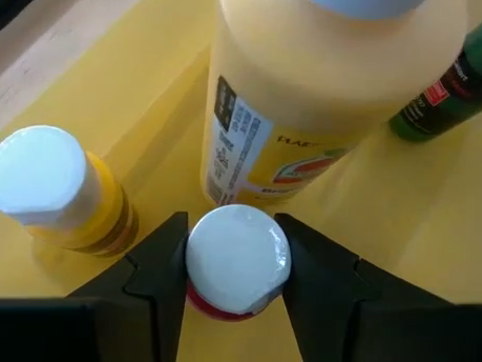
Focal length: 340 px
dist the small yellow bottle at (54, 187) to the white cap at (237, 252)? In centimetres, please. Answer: Roughly 4.9 cm
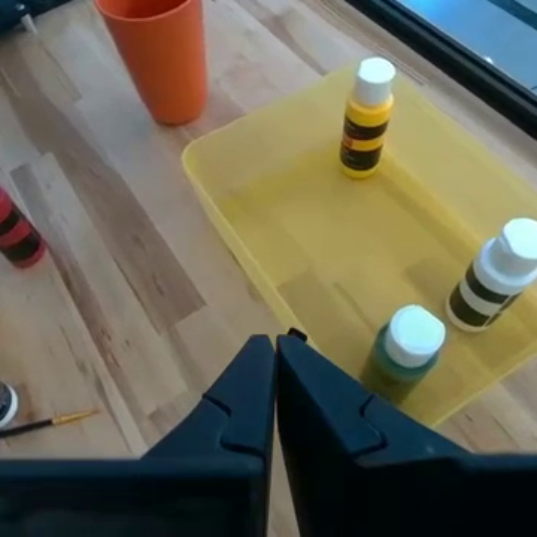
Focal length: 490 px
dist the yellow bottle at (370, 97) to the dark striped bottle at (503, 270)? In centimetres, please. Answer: Roughly 15.2 cm
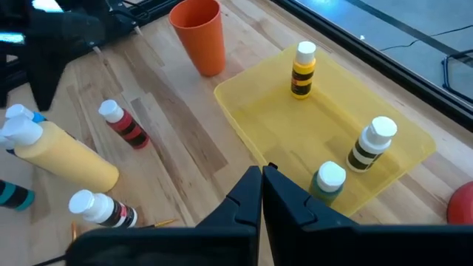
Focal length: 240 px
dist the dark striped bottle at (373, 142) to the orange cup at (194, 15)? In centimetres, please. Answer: Roughly 35.7 cm
